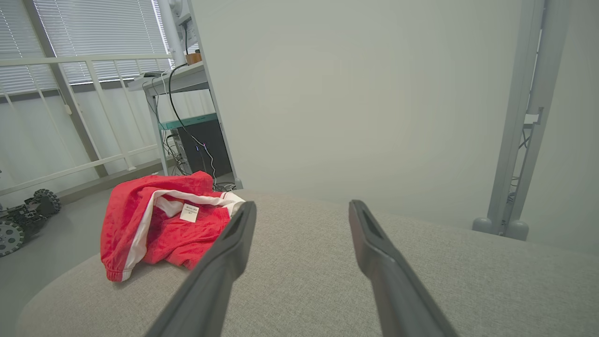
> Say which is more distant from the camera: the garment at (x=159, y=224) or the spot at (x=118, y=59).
The more distant is the spot at (x=118, y=59).
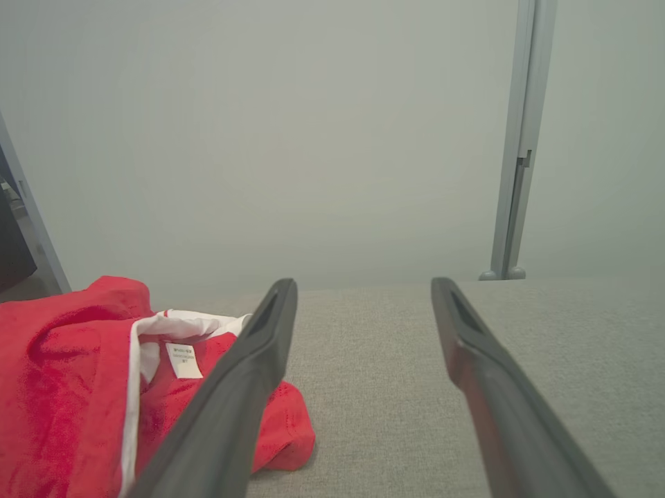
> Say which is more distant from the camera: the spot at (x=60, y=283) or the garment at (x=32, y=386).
The more distant is the spot at (x=60, y=283).
